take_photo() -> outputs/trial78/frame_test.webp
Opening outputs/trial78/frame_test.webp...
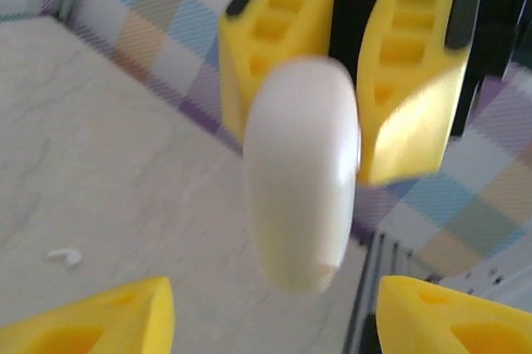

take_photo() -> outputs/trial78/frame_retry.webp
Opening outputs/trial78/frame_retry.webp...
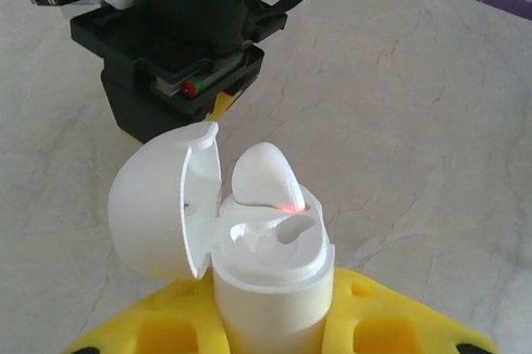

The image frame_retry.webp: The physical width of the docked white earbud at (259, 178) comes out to 0.013 m.
